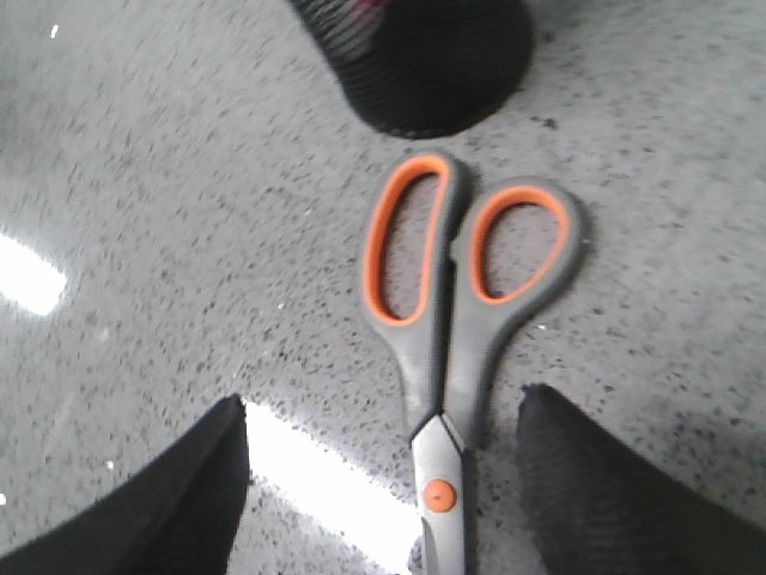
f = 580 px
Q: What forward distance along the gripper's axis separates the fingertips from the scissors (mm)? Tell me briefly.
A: Roughly 76 mm.
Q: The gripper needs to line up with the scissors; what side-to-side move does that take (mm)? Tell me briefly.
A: Should be 21 mm right.
